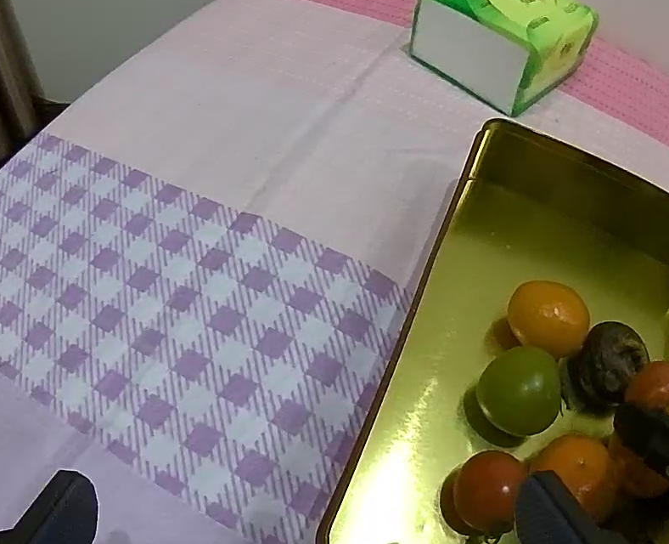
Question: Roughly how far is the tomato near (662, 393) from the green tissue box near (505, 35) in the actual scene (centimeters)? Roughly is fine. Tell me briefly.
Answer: Around 24 centimeters.

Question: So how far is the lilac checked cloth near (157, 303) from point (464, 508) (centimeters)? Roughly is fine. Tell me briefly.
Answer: Somewhere around 16 centimeters.

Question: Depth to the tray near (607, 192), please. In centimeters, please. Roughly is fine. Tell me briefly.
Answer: Roughly 27 centimeters.

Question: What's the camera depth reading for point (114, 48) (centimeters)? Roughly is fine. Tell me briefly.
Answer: 78 centimeters, roughly.

